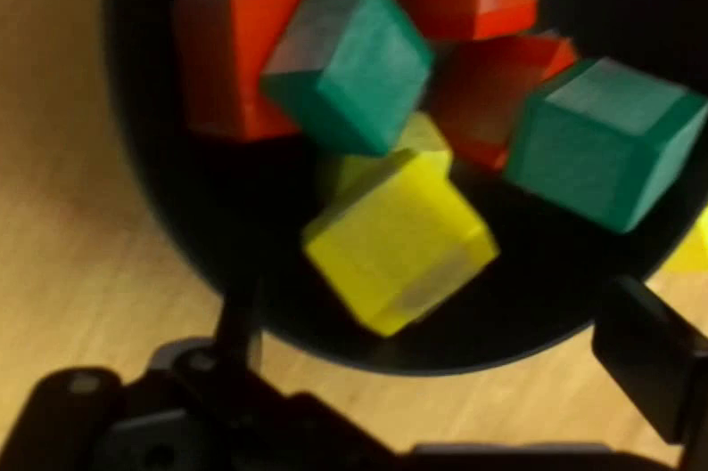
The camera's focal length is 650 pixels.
To wedge a folded napkin into the gap between the red block at (231, 23) and the green block at (612, 121), which side of the green block at (612, 121) should it go against, from the camera's view: right or left?
Answer: left
If you cropped rows off the top of the photo one at a time, which of the yellow block at (398, 241) or the green block at (612, 121) would disappear first?
Answer: the green block
Wedging a spacer between the red block at (231, 23) and the yellow block at (398, 241), should it be placed just right or left of the red block at (231, 23) in the image?
Answer: right
For someone standing across from the camera and looking straight back at it, is the yellow block at (398, 241) to the left or right of the green block at (612, 121)?
Answer: right
